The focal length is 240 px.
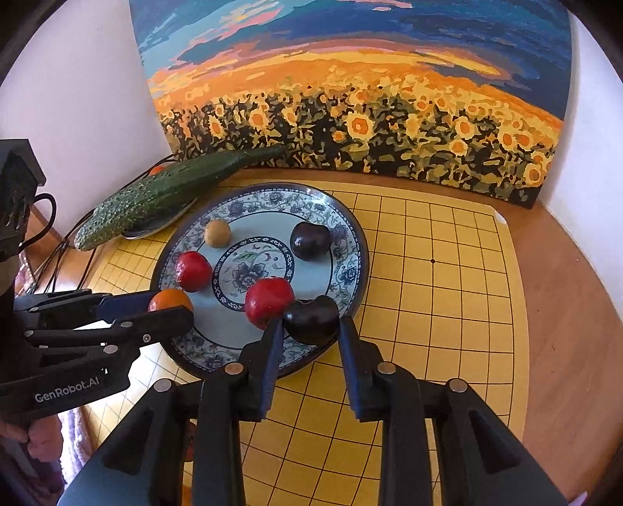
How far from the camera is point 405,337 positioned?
0.141m

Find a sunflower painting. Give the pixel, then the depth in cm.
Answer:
(350,97), 18.3 cm

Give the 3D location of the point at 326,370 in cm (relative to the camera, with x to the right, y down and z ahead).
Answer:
(0.8, 6.7, 13.6)

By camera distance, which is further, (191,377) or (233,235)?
(233,235)

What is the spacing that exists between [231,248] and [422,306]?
0.157 m

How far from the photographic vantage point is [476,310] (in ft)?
0.462

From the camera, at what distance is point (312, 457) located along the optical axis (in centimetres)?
10.5

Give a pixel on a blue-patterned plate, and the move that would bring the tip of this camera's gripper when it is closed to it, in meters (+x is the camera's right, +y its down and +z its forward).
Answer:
[350,241], offset (0.026, -0.051, 0.042)

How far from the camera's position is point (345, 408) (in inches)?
4.76

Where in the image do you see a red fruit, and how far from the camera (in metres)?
(269, 301), 0.134 metres

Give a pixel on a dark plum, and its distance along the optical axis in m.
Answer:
(311,318), 0.113 m

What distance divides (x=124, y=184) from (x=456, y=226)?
511 millimetres

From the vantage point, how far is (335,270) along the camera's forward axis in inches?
6.60

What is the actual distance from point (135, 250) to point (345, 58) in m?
0.301

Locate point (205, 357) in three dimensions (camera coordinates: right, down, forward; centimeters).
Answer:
(-7.2, 6.3, 13.8)

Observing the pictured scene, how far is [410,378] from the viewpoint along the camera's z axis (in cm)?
7.0

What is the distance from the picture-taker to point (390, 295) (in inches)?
6.28

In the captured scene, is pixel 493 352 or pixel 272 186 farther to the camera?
pixel 272 186

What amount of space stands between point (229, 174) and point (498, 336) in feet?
0.893

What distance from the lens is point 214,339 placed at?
0.150 meters

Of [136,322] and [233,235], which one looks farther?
[233,235]

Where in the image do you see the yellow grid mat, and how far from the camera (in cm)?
(435, 295), 15.3 cm
